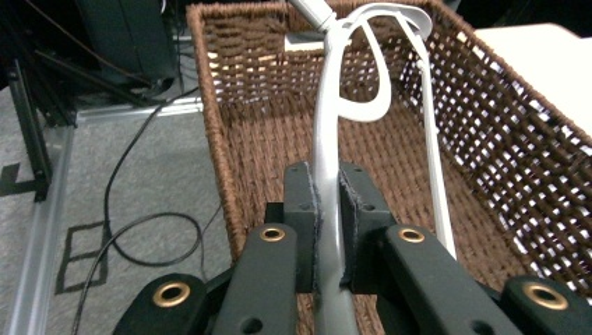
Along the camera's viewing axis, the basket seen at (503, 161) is 11.2 in out.
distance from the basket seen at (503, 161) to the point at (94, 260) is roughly 37.9 in
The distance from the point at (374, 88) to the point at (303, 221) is 14.1 in.
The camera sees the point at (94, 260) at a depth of 32.6 in.
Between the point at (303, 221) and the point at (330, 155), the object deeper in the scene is the point at (330, 155).
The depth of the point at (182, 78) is 53.4 in.
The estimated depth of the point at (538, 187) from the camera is 10.2 in.
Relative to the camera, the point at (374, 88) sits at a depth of 15.8 in.
